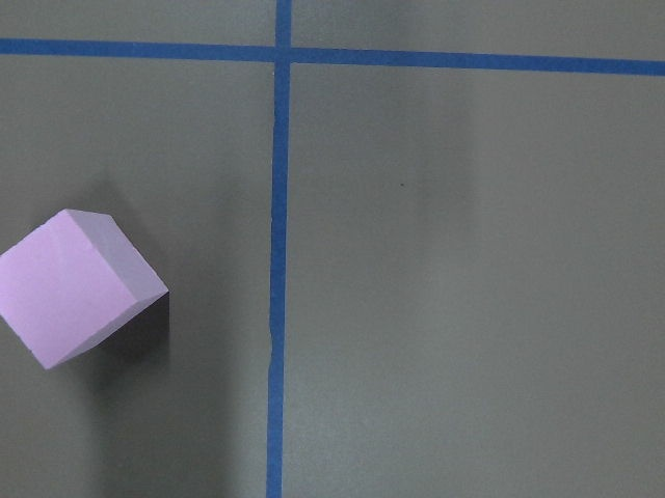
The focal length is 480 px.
Q: Find out if the light pink block at [75, 285] is farther than 60 cm from the camera
A: no
Q: Estimate the distance between the camera and point [504, 120].
A: 32.3 cm
Q: Depth difference? point [425, 349] vs. point [30, 308].
A: 7.3 cm
Q: What's the as-the-crow-flies distance from point [504, 120] to the light pink block at [75, 285]?
A: 28.2 cm
Q: How far does point [256, 51] lie from the point of view of this shot?
A: 31.5 cm
Q: Give me the range from the camera to point [531, 208].
A: 32.6 cm
Q: Camera distance of point [575, 90]?
A: 32.5 cm
